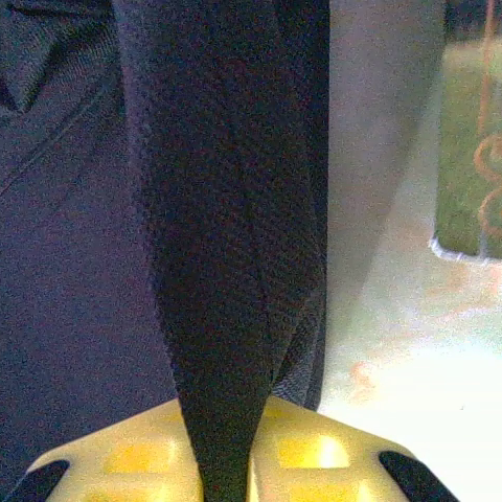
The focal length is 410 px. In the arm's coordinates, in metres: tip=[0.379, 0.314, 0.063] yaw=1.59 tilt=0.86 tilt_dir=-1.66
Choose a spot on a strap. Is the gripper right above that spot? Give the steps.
Strap: at (212, 209)
Going straight down, the gripper lands at: (297, 362)
Error right in the picture ≈ 0.008 m, after correcting for the viewing angle (in raw pixels, the point is left of the landing spot)
Error up in the picture ≈ 0.050 m
Picture right, in the arm's axes = (cos(yaw), sin(yaw)) = (cos(1.59), sin(1.59)) = (-0.019, 1.000)
Picture up, in the arm's axes = (-sin(yaw), cos(yaw)) = (-1.000, -0.019)
Move = error right · picture right + error up · picture up = 0.008 · (-0.019, 1.000) + 0.050 · (-1.000, -0.019) = (-0.050, 0.007) m
Goal = tip + move = (0.379, 0.314) + (-0.050, 0.007) = (0.329, 0.321) m
Length of the move = √((-0.050)² + 0.007²) = 0.050 m
Lined up (within 0.02 m)? 0.050 ≥ 0.02, so no
